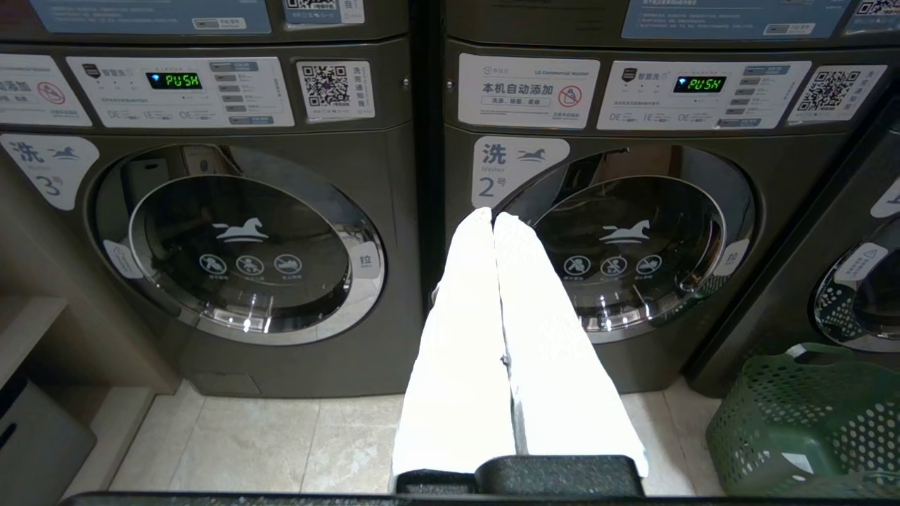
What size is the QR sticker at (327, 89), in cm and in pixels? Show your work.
Physical span ≈ 9.9 cm
Edge pixels: (302, 90), (371, 89)
Apparent span = √((371 - 302)² + (90 - 89)²) = 69 px
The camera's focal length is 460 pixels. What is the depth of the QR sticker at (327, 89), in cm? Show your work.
Depth = focal length × physical span / apparent span = 460 × 9.9 / 69 = 66.0 cm
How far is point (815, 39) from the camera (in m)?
0.616
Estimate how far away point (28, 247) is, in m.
0.890
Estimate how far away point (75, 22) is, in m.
0.579
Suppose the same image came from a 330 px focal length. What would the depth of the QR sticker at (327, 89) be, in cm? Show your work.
Depth = focal length × physical span / apparent span = 330 × 9.9 / 69 = 47.3 cm
